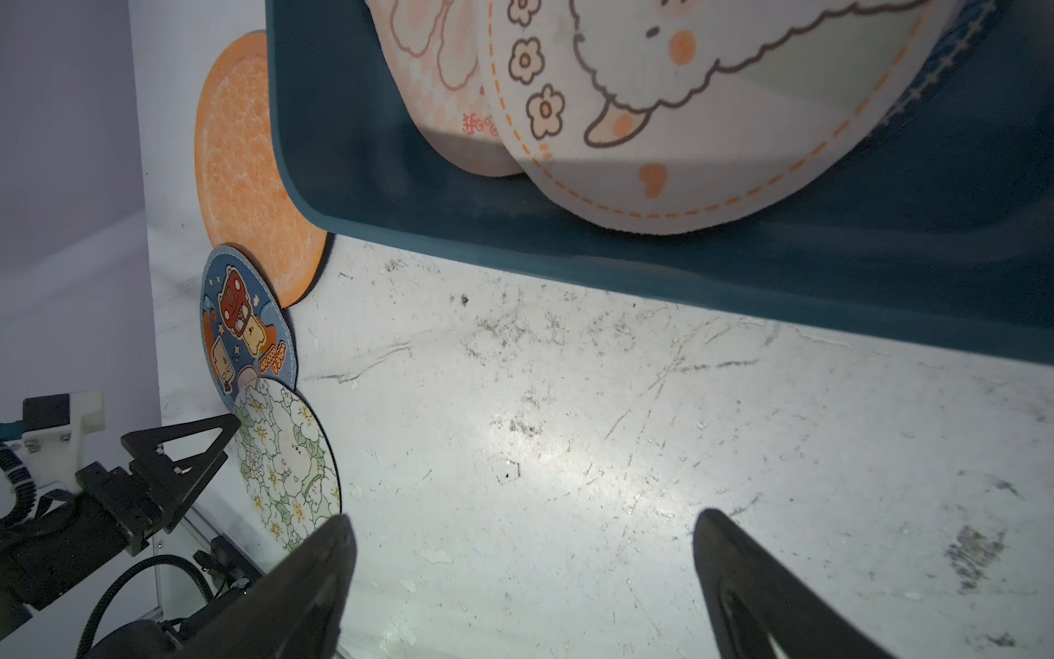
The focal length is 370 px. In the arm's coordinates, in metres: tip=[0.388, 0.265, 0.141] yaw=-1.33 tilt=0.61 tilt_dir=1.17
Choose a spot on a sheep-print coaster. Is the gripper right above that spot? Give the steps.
Sheep-print coaster: at (713, 115)
Spot straight below the gripper: (632, 401)
Offset right in the image ≈ 0.033 m
Offset up in the image ≈ 0.125 m
Image right, in the arm's axes = (cos(yaw), sin(yaw)) = (cos(-1.33), sin(-1.33)) = (0.238, -0.971)
Image up, in the arm's axes = (-sin(yaw), cos(yaw)) = (0.971, 0.238)
Move = offset right * image right + offset up * image up = 0.033 * (0.238, -0.971) + 0.125 * (0.971, 0.238) = (0.129, -0.002) m
Goal = tip + move = (0.388, 0.265) + (0.129, -0.002) = (0.517, 0.263) m
Distance to move = sqrt(0.129^2 + (-0.002)^2) = 0.129 m
Lined up (within 0.02 m)? 0.129 >= 0.02, so no
